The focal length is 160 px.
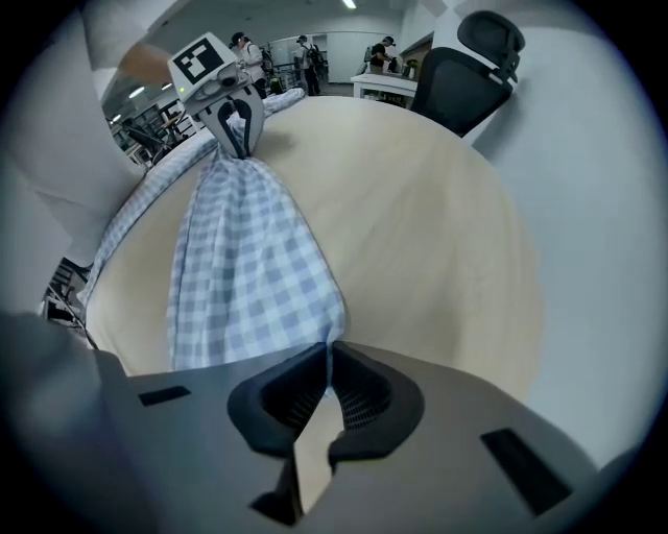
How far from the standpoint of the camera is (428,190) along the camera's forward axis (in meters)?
0.174

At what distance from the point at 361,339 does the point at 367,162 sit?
22.0 centimetres

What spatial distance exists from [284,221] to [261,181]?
84 mm

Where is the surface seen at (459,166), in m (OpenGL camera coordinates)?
(0.225, 0.170, -0.206)

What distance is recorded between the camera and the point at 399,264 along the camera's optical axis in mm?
132

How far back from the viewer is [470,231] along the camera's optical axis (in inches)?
5.78

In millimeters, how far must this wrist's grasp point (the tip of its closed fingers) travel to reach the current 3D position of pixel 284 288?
49

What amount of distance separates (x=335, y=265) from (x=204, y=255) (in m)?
0.140

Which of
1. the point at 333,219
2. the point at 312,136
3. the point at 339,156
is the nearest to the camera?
the point at 333,219

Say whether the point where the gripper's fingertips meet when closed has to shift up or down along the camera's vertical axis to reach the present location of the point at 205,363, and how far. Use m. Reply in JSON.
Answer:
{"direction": "down", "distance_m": 0.029}

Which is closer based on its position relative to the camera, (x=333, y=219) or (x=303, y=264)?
(x=303, y=264)

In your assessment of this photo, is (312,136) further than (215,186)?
Yes

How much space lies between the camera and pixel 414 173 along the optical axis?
18.8 centimetres

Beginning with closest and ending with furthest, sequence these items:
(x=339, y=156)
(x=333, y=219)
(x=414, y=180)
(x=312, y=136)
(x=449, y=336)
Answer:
(x=449, y=336), (x=333, y=219), (x=414, y=180), (x=339, y=156), (x=312, y=136)

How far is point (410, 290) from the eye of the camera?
0.401ft

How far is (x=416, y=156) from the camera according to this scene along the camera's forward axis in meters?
0.210

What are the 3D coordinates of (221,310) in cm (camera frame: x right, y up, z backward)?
(-9.4, -4.0, -11.8)

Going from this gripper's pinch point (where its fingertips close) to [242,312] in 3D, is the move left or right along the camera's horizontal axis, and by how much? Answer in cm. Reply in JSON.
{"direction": "left", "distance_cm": 6.5}

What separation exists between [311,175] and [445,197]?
0.571 feet

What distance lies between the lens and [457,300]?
116 millimetres

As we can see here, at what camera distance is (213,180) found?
198 mm

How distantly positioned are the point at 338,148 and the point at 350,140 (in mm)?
39

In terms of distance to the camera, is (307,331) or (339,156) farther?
(339,156)

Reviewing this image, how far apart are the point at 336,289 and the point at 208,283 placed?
12.2 cm

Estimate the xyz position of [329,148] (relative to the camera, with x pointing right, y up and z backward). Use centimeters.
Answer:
(-0.3, 18.1, -21.8)

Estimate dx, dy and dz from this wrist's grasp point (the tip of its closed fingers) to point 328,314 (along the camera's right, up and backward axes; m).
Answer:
(0.005, 0.015, -0.008)

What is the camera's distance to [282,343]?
106mm
